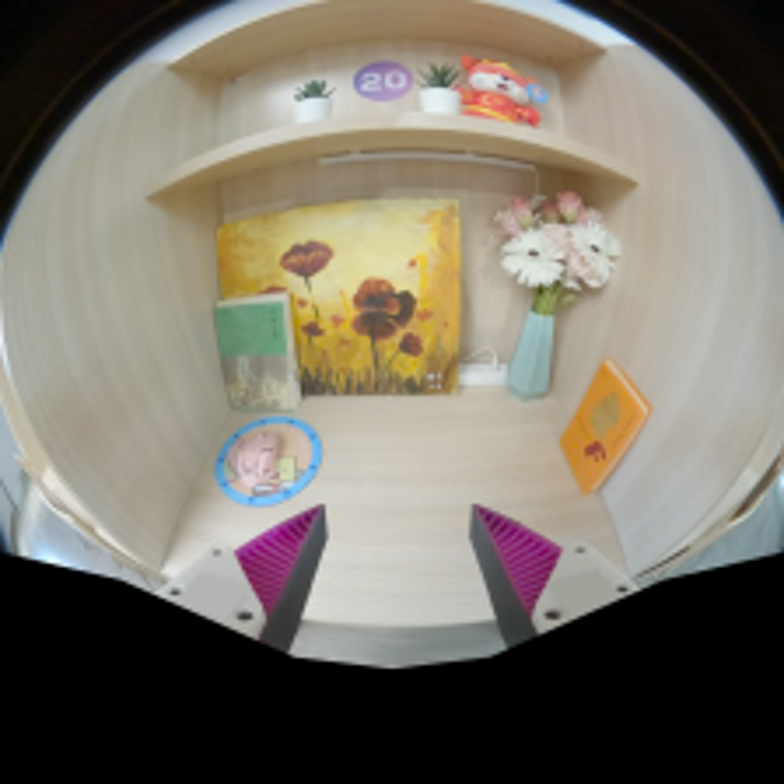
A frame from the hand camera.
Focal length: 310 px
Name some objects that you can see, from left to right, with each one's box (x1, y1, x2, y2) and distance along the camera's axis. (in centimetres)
round blue coaster: [214, 416, 322, 508], 49.1 cm
green and gray book: [214, 294, 301, 410], 57.4 cm
poppy flower painting: [217, 200, 462, 396], 54.8 cm
white power strip: [458, 364, 508, 385], 66.7 cm
pink and white flower bouquet: [494, 192, 620, 315], 39.5 cm
light blue vase: [508, 312, 553, 399], 55.4 cm
orange book: [560, 360, 651, 494], 37.5 cm

